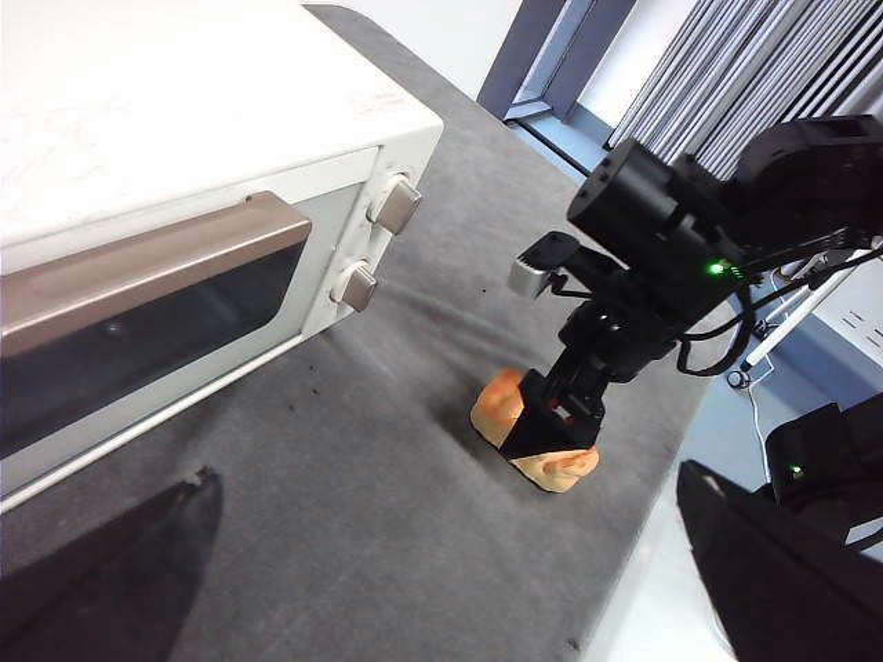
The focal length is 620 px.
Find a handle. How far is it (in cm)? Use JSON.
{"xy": [57, 297], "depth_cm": 19.8}
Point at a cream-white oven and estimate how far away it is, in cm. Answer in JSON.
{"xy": [213, 166], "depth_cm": 25.6}
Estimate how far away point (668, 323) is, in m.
0.40
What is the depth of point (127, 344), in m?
0.29
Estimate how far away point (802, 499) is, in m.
0.46
